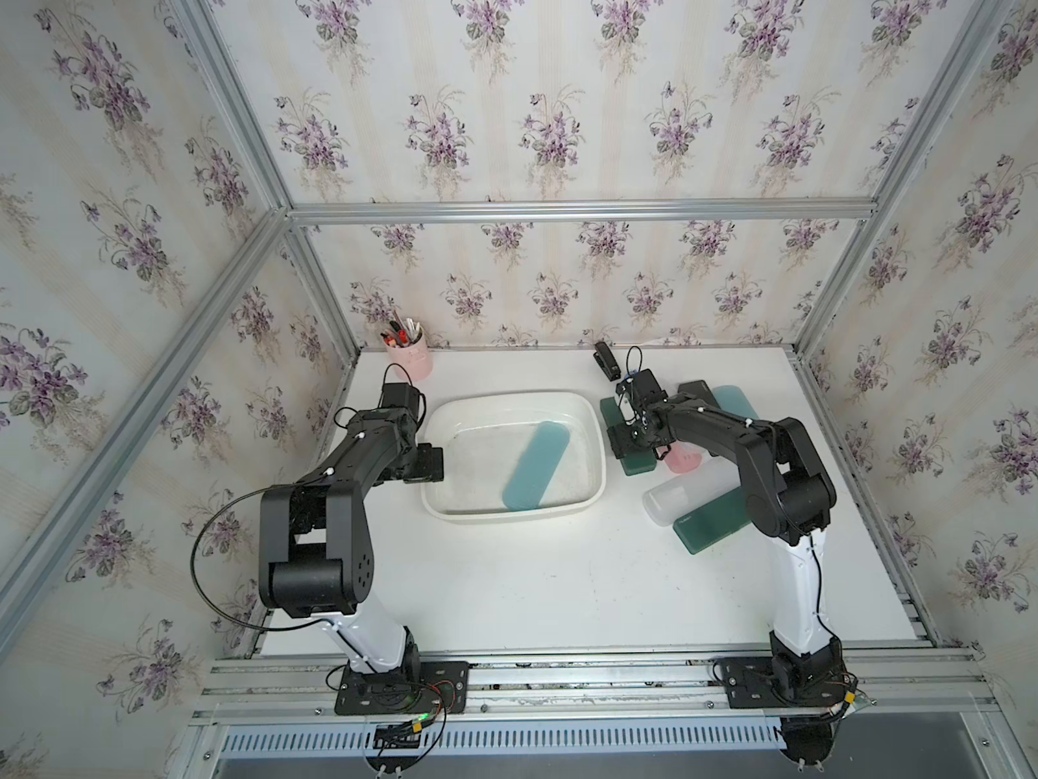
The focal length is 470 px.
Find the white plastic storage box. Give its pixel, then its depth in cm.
(484, 435), 106.0 cm
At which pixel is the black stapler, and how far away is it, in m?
(606, 360), 1.163 m
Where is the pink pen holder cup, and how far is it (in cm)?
(416, 357), 109.9 cm
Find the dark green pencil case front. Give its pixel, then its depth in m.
(700, 529), 0.909 m
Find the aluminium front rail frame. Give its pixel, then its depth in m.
(915, 703), 0.742 m
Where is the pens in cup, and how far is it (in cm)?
(396, 337), 108.0 cm
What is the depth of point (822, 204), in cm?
97.8
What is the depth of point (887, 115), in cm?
86.3
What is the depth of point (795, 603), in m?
0.61
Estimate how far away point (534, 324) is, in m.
1.21
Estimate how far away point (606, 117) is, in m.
0.86
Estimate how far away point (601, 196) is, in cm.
97.6
